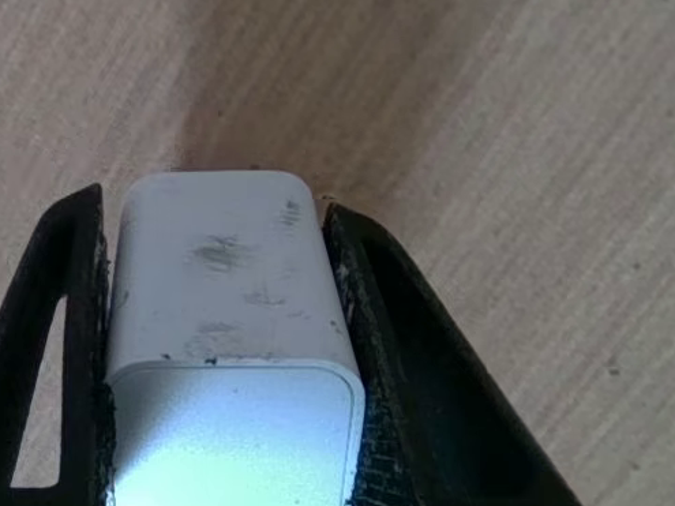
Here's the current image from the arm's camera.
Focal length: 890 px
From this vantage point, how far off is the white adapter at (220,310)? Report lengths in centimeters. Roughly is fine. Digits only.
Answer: 10
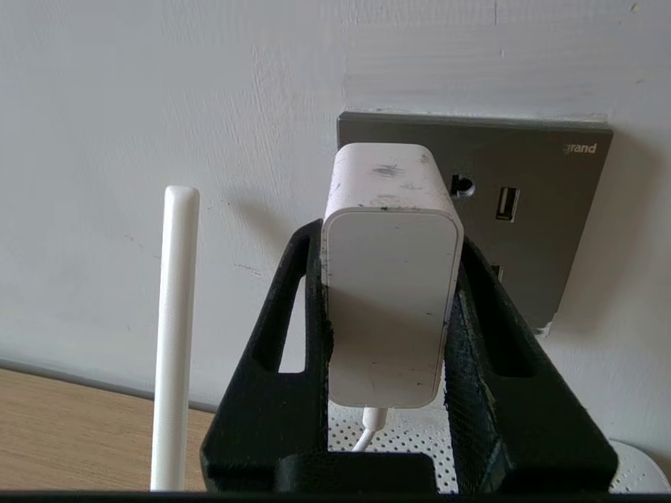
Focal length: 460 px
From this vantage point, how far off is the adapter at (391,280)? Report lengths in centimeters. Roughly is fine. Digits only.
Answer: 10
